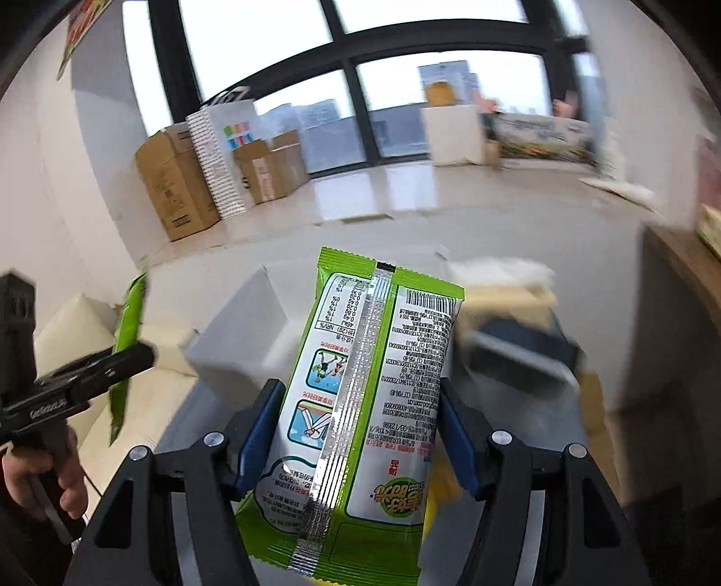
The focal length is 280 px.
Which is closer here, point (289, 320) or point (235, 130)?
point (289, 320)

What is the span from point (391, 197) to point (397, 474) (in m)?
0.528

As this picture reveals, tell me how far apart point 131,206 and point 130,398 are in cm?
72.9

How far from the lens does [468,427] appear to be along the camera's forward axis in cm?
7.9

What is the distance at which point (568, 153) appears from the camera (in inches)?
18.83

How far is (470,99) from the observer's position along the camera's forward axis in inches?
25.49

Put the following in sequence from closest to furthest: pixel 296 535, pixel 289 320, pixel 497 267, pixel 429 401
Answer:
1. pixel 296 535
2. pixel 429 401
3. pixel 497 267
4. pixel 289 320

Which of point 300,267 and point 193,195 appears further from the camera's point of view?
point 193,195

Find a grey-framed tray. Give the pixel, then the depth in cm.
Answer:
(518, 361), 23.8 cm

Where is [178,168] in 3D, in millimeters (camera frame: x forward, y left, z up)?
(643, 544, 441)

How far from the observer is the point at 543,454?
0.064m

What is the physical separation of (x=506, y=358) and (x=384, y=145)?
89.3 centimetres

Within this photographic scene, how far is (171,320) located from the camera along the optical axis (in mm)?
840

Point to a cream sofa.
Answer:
(81,334)

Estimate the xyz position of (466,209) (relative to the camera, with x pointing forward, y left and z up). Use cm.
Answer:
(40.6, -18.1, 16.6)

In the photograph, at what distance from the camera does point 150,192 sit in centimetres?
71.6

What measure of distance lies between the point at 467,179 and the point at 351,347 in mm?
591

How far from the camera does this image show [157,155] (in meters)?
0.617

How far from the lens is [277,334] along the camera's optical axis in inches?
18.13
